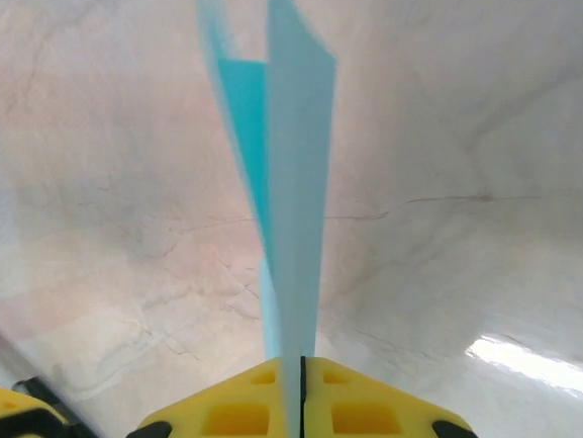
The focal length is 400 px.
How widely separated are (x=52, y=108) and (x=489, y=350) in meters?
0.323

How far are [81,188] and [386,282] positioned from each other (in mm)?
246

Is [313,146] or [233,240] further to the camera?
[233,240]

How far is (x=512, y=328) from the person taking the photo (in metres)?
0.125

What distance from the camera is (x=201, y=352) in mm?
241

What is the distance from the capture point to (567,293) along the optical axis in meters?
0.114

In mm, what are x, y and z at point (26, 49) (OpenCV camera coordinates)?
(-201, -129, 304)

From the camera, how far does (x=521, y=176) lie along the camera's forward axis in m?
0.115

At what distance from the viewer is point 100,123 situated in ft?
0.851

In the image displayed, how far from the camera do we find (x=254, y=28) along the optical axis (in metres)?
0.166

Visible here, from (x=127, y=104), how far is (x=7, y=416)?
0.549 feet

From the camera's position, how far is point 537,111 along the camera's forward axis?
4.33 inches

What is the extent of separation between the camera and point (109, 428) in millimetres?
368

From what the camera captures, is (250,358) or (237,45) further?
(250,358)

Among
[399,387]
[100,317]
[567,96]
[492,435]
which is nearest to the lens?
[567,96]

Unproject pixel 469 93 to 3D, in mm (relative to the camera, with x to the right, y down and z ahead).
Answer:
(54, -38, 120)

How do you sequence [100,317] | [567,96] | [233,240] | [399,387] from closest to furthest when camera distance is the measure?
[567,96], [399,387], [233,240], [100,317]

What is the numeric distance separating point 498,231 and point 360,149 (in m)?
0.055

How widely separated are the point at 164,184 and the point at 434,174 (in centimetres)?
15.5

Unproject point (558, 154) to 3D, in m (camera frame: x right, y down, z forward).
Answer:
(0.074, -0.018, 0.109)

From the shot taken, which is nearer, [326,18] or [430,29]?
[430,29]

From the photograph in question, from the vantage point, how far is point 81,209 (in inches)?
11.96

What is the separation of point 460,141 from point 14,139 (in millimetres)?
387
